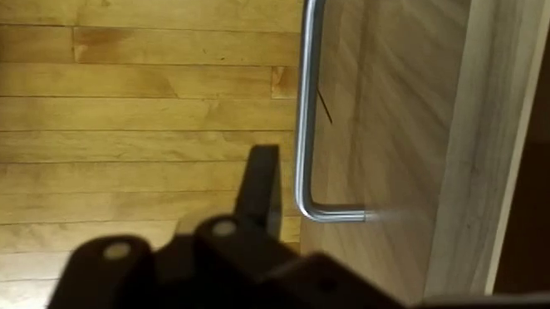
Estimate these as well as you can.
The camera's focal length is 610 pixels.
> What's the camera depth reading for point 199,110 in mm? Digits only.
1017
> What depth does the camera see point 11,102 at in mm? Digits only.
980
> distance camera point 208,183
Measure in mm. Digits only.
1081
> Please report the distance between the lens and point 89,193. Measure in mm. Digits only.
1064
